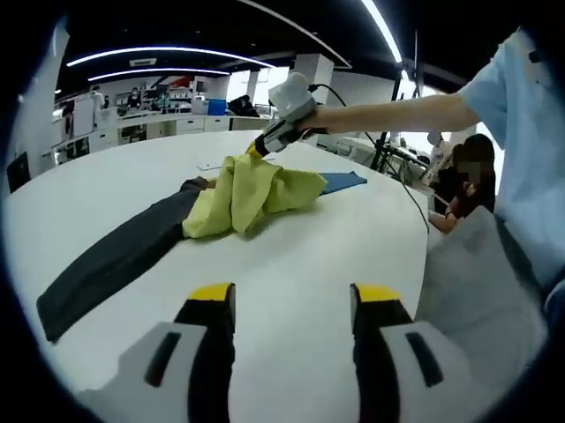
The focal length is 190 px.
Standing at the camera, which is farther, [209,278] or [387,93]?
[387,93]

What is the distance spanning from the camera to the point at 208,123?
211.0cm

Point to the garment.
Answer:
(243,189)

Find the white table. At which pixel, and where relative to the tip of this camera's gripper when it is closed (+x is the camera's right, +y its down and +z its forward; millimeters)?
[309,238], offset (34, 2, 181)

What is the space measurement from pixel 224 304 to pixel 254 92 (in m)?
6.83

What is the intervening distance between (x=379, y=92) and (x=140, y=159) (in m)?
5.40

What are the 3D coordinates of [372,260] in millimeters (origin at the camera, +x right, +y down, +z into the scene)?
(138, 90, 281)

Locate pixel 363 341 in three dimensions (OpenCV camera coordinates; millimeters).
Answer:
(35, 65, 67)

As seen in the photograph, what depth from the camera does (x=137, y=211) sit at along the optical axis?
0.861ft

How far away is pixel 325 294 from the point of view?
8.27 inches

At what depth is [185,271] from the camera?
0.20 meters

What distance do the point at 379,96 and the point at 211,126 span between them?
4.35 metres

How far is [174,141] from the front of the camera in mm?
725

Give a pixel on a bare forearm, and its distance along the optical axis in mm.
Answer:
(388, 111), 256 mm

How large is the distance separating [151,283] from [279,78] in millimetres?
6297

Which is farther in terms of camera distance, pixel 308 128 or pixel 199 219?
pixel 308 128

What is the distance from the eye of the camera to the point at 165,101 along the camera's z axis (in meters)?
3.96

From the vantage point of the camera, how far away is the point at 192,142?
0.74 meters

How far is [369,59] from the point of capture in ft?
10.24

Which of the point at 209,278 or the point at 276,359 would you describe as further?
the point at 209,278
